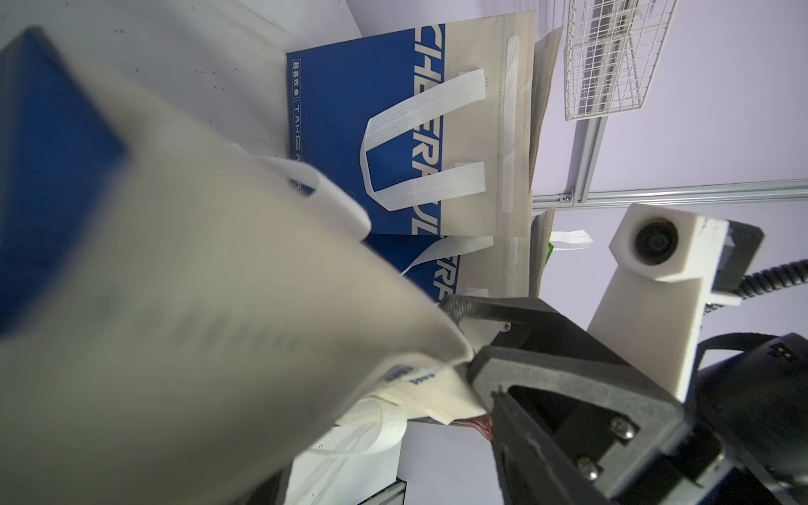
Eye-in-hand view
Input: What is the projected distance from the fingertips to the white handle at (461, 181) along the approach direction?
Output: around 8 inches
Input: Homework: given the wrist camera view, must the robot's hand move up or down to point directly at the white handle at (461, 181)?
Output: up
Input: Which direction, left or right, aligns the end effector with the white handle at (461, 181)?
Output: right
